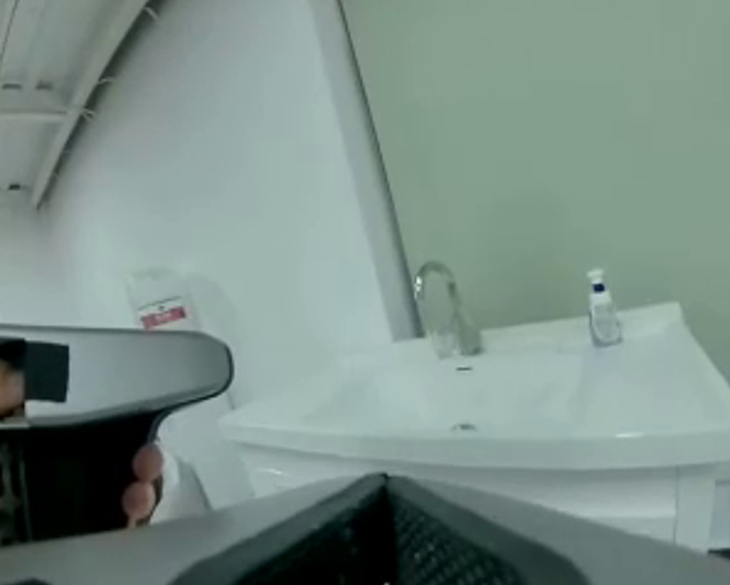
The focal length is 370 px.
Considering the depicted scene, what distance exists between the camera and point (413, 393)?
2.350ft

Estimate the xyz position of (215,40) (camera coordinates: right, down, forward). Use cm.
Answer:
(-62.6, -102.2, 132.1)

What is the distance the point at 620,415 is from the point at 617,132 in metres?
0.755

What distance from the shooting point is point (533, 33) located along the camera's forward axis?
2.759ft

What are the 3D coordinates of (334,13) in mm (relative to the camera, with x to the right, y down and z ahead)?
(-124, -963, 1120)

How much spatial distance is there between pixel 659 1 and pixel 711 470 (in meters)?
1.073

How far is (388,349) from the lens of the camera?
3.542ft

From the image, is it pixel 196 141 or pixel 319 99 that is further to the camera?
pixel 196 141

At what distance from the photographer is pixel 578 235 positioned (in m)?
0.884

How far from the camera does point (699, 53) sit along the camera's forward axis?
613 millimetres

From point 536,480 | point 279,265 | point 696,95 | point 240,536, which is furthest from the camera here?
point 279,265

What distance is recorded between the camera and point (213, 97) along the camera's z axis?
1.375 metres

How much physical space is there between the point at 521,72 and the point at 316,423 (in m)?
1.019

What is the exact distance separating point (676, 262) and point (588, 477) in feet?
2.217

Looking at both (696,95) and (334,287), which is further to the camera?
(334,287)

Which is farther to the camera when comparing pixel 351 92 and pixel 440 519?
pixel 351 92

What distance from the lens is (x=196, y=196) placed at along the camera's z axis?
153.2 centimetres

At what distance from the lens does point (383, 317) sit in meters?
1.107

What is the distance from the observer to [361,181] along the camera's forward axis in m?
1.094

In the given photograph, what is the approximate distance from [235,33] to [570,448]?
5.426ft

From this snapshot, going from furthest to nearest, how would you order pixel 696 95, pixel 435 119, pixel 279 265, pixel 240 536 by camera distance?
pixel 279 265
pixel 435 119
pixel 696 95
pixel 240 536

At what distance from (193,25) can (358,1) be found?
0.809m

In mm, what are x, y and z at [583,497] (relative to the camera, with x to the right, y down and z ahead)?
(295, 284, 419)
